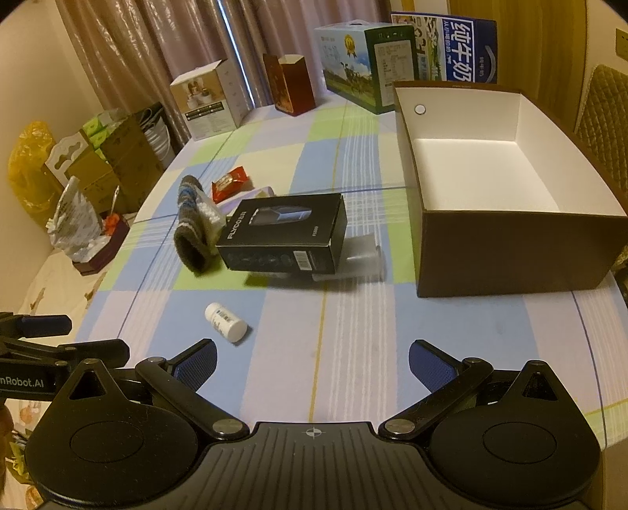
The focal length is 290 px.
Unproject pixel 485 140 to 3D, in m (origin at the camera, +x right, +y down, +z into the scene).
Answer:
(0.313, -0.238, 0.428)

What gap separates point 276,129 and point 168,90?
3.892ft

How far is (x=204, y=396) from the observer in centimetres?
26.6

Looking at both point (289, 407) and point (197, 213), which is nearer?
point (289, 407)

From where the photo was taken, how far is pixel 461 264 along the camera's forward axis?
0.766 feet

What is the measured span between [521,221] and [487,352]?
0.123 m

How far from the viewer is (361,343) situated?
270 mm

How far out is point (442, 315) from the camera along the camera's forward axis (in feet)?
0.876

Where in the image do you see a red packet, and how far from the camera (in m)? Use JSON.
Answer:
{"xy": [231, 183], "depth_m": 0.460}

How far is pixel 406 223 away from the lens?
0.356 meters

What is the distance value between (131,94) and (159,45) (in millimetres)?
410

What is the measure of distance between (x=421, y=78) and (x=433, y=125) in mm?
290

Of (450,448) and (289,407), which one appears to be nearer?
(450,448)

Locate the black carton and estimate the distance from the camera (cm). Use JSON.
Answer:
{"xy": [283, 232], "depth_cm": 28.2}

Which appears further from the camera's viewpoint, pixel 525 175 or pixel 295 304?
pixel 525 175

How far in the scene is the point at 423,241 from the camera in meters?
0.222

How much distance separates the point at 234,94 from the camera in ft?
2.088

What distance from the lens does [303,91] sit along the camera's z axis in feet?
1.955

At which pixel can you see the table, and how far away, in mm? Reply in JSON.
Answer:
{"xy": [353, 352], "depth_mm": 266}

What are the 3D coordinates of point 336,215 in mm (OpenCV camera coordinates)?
(22, -55, 279)
